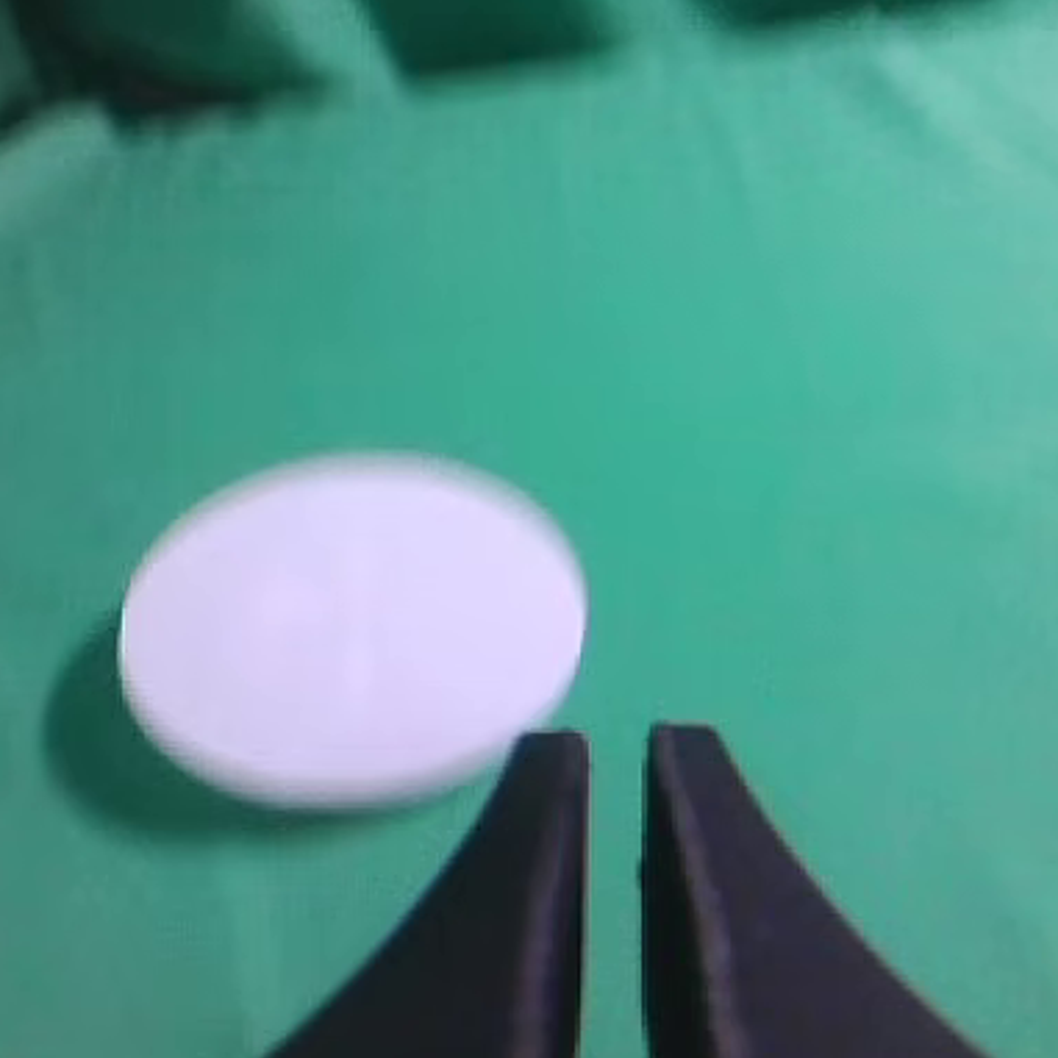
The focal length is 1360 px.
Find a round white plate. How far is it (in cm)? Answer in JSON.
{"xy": [348, 631], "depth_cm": 35.1}
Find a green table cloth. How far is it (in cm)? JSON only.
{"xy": [884, 340], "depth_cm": 45.5}
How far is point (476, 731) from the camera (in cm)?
32.4
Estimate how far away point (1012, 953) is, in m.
0.267
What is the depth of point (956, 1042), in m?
0.073
